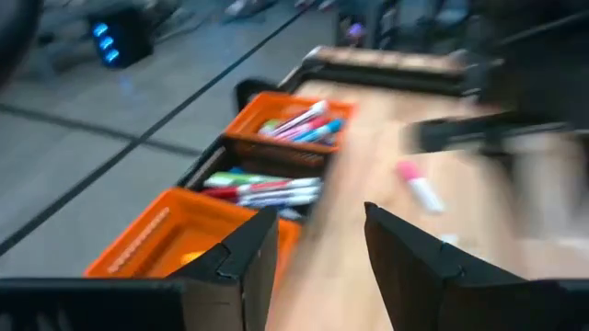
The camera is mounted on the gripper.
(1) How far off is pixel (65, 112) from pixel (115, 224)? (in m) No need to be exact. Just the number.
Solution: 1.48
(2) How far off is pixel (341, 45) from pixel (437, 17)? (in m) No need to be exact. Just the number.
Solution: 1.21
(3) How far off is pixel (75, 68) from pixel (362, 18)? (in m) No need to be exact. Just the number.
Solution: 2.89
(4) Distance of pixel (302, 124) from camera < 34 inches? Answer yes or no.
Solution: Yes
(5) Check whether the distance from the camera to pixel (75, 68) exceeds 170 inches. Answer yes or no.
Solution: No
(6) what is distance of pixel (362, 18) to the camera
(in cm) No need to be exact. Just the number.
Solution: 214
